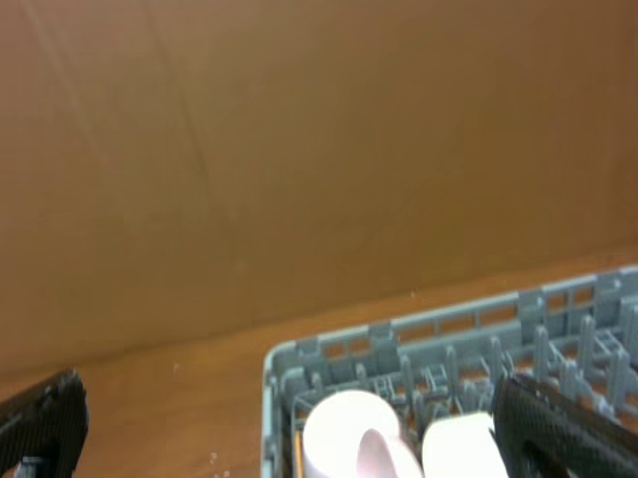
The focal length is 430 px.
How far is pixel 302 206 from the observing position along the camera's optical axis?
2.211 feet

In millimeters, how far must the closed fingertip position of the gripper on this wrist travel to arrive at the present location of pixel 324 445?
371

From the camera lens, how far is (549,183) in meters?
0.69

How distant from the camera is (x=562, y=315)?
1.867ft

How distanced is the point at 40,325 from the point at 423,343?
66.0 cm

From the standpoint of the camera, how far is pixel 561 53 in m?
0.60

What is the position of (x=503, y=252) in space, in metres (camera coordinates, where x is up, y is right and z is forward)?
(-0.023, 0.307, 0.744)

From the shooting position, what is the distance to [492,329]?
0.56 meters

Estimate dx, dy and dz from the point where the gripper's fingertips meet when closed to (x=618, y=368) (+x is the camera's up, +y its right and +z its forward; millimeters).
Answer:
(-103, 323, 380)

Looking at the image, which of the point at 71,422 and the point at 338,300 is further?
the point at 338,300

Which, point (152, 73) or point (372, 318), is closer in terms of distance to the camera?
point (152, 73)

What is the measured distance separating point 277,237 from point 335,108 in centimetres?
22.0

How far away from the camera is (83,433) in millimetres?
92

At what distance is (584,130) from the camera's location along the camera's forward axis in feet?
2.15

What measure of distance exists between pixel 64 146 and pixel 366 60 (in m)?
0.44

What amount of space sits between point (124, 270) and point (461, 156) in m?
0.57

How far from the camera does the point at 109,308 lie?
734mm

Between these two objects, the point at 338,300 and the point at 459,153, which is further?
the point at 338,300

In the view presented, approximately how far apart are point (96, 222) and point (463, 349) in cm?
56.9

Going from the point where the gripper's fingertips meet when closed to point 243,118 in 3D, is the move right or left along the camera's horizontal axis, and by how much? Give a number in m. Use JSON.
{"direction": "left", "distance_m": 0.100}

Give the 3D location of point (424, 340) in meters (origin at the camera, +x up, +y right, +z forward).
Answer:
(-0.131, 0.135, 0.567)

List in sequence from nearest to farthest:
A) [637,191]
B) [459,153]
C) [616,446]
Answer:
[616,446] < [459,153] < [637,191]

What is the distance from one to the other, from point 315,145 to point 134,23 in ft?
0.94

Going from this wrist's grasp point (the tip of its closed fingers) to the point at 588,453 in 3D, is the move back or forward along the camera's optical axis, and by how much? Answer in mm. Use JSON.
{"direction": "back", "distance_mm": 25}

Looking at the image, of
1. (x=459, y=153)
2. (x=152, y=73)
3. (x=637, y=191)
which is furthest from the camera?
(x=637, y=191)

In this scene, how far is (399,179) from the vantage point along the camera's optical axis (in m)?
0.67

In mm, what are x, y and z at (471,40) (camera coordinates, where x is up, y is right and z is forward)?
(262, 200, 580)
